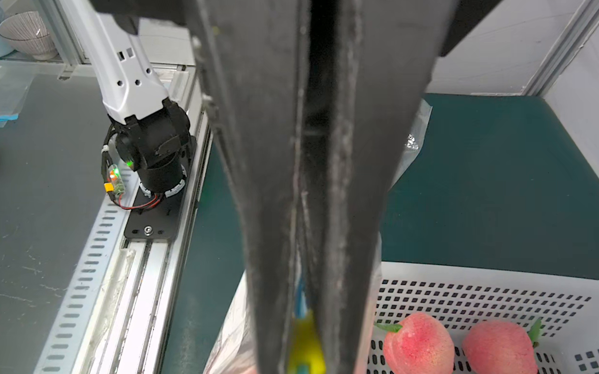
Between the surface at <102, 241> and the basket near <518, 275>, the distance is five hundred twenty-seven millimetres.
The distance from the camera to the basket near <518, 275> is three hundred fifty-eight millimetres.
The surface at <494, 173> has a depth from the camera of six hundred eighteen millimetres.
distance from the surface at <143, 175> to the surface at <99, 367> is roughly two hundred twenty millimetres
